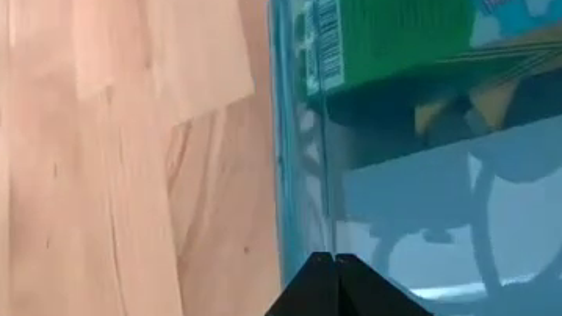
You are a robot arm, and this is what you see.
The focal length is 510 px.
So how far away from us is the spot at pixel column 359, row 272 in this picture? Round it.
9 centimeters

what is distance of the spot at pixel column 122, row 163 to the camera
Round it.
22 centimeters

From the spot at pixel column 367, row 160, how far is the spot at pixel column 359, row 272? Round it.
8 centimeters

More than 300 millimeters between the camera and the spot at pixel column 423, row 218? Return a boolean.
false

